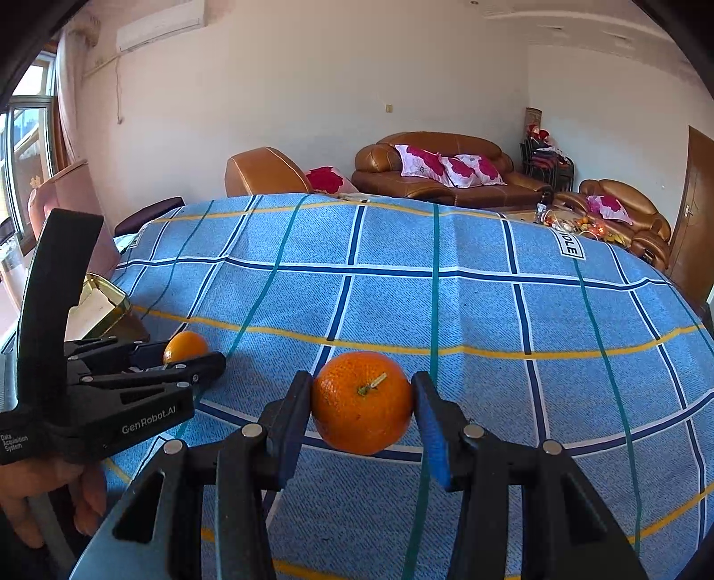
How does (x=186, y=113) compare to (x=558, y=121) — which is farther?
(x=558, y=121)

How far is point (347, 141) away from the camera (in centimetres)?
225.6

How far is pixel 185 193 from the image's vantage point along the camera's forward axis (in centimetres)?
187.9

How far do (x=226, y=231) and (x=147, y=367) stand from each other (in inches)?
8.13

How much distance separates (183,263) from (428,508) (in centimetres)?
34.3

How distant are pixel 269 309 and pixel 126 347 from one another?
0.130 meters

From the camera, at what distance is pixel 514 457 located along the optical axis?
2.45 inches

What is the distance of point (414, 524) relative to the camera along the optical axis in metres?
0.102

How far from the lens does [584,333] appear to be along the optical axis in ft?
0.576

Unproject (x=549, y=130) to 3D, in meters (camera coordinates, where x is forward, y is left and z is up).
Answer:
(2.614, -2.727, 2.544)

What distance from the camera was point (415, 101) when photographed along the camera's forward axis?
222.5cm

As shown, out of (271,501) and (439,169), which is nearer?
(271,501)

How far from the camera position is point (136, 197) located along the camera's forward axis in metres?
1.644

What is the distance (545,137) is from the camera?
8.362 feet

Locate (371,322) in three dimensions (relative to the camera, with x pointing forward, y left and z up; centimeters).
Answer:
(21.6, -0.9, -1.2)

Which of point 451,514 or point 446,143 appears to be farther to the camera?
point 446,143

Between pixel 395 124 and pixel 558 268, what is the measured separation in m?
2.784
